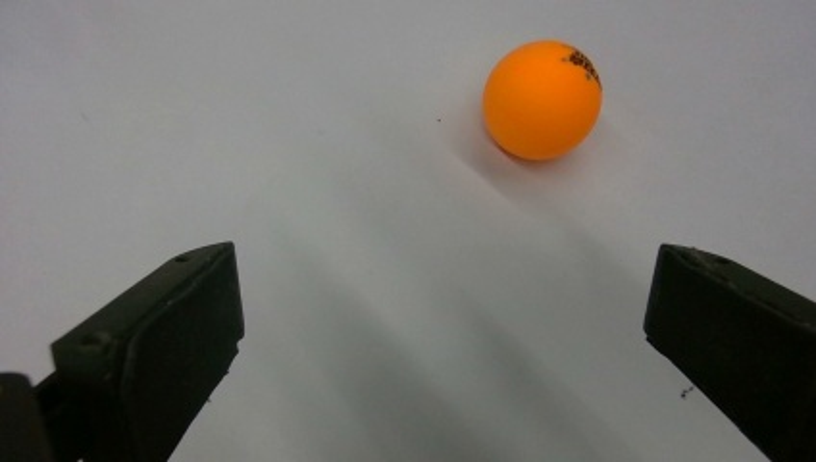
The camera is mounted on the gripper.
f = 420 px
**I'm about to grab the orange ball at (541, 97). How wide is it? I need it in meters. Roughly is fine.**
It's about 0.04 meters across.

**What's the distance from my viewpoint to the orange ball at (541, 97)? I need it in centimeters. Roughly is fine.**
It's about 13 centimeters away.

